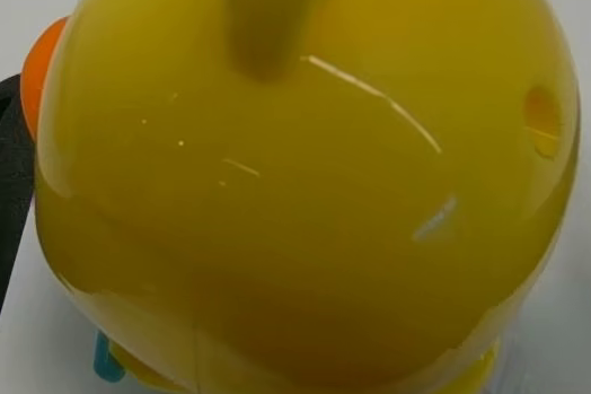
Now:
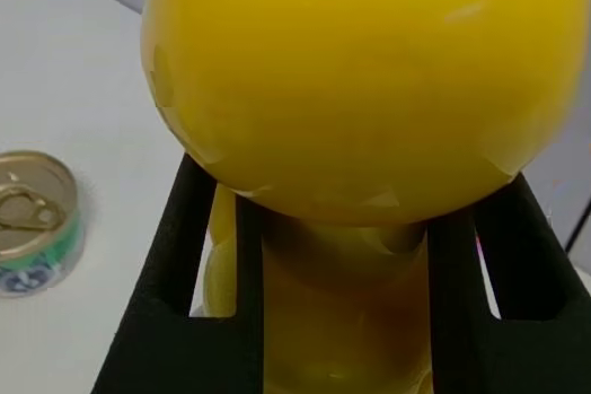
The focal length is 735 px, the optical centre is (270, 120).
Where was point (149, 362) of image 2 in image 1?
on the gripper
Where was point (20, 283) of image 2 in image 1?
out of view
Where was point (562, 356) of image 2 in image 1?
on the gripper
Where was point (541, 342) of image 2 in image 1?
on the gripper
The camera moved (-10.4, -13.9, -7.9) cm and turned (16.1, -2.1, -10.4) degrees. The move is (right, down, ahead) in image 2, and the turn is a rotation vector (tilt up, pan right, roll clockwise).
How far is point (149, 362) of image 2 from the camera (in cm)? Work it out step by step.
Match in image 1: it moves with the camera, so can't triangulate
Estimated depth ≈ 7.4 cm
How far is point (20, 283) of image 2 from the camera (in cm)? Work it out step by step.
Match in image 1: out of view, so can't triangulate
Estimated depth ≈ 35.0 cm
